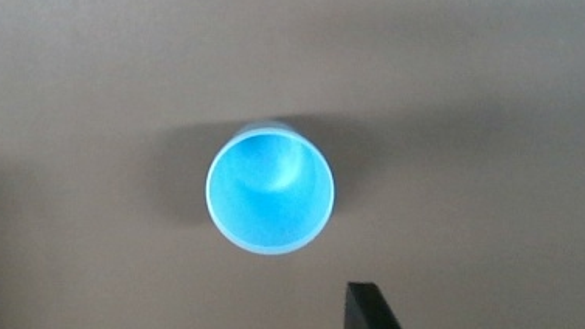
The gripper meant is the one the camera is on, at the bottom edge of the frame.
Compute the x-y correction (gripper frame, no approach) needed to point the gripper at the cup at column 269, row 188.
Right: 0.06 meters, down: 0.04 meters.
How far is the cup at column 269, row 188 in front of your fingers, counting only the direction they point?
Roughly 0.28 meters.
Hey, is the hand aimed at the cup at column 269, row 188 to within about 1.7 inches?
No.
